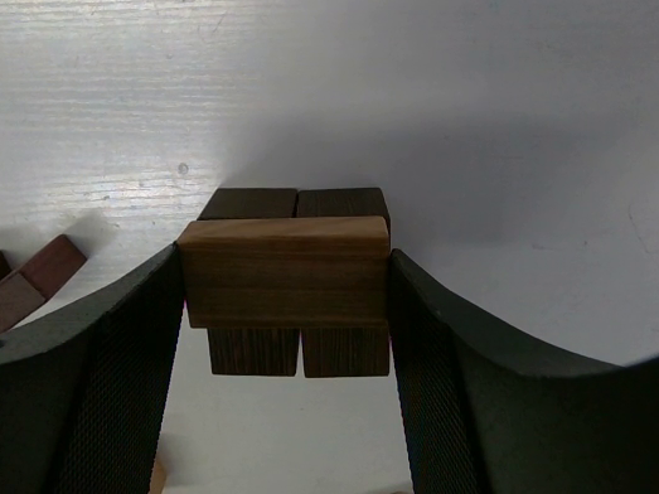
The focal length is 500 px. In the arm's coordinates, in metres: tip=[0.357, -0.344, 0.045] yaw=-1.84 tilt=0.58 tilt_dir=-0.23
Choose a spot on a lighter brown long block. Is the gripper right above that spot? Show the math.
Lighter brown long block: at (281, 286)
Where the gripper would land: (286, 253)
Gap right in the image ≈ 0.000 m
Gap up in the image ≈ -0.006 m
Image right, in the arm's axes = (cos(yaw), sin(yaw)) = (cos(-1.84), sin(-1.84)) = (-0.266, -0.964)
Image up, in the arm's axes = (-sin(yaw), cos(yaw)) = (0.964, -0.266)
Move = gap right × image right + gap up × image up = 0.000 × (-0.266, -0.964) + (-0.006) × (0.964, -0.266) = (-0.006, 0.002) m
New position = tip + move = (0.357, -0.344) + (-0.006, 0.002) = (0.351, -0.342) m
Length of the move = √((-0.006)² + 0.002²) = 0.006 m
Lined up (within 0.02 m)? 0.006 < 0.02, so yes
